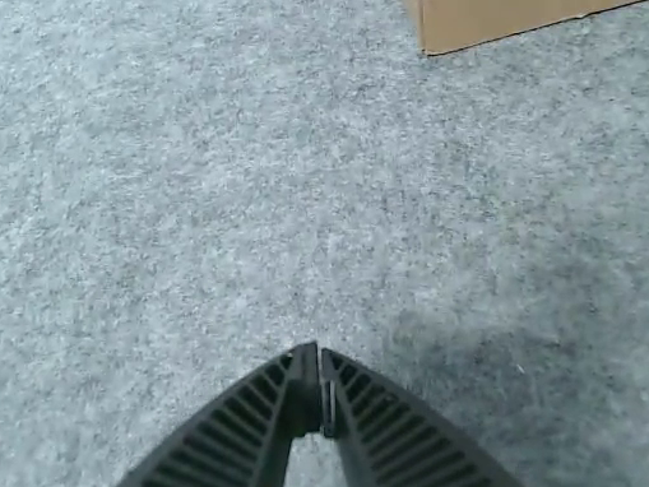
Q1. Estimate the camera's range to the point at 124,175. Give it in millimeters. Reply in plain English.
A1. Measured from the camera, the point at 124,175 is 249 mm away.

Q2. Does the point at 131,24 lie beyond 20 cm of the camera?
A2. Yes.

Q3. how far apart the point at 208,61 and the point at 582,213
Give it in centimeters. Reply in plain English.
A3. The point at 208,61 and the point at 582,213 sit about 18.0 cm from each other.

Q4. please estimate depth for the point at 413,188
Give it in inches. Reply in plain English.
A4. Relative to the camera, the point at 413,188 sits at a depth of 8.5 in.

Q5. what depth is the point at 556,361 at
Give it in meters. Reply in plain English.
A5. From where the picture was taken, the point at 556,361 is about 0.173 m away.

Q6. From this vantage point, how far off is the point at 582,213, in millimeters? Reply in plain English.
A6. The point at 582,213 sits 196 mm from the camera.

